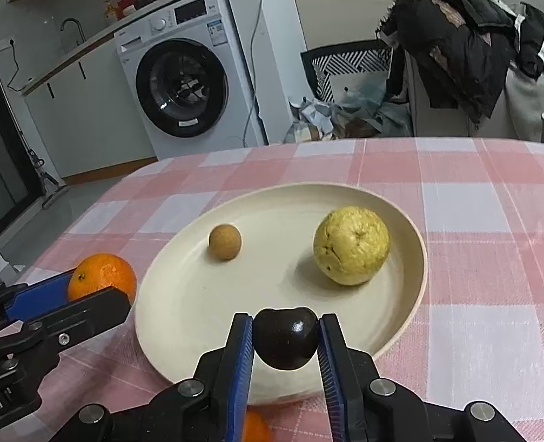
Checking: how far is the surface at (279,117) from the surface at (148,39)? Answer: 0.96 m
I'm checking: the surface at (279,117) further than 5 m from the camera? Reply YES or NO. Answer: NO
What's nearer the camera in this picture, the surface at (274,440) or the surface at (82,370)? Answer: The surface at (274,440)
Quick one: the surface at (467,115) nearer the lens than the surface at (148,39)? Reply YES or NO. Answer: YES
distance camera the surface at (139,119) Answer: 2.10 m
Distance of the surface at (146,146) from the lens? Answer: 2.23 m
